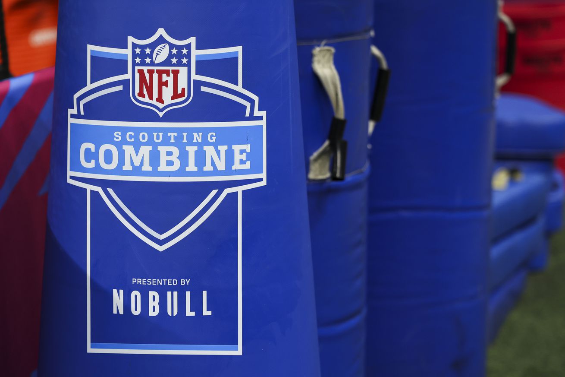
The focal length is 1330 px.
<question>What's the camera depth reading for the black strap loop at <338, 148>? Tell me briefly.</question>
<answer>About 2.45 m from the camera.</answer>
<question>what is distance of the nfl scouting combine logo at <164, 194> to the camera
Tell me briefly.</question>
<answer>About 2.02 m.</answer>
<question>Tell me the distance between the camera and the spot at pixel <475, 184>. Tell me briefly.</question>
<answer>Depth: 3.24 m.</answer>
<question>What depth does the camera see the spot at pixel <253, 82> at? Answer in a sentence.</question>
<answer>The depth is 2.03 m.</answer>
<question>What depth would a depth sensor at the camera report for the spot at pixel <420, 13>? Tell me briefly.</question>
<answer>3.10 m.</answer>
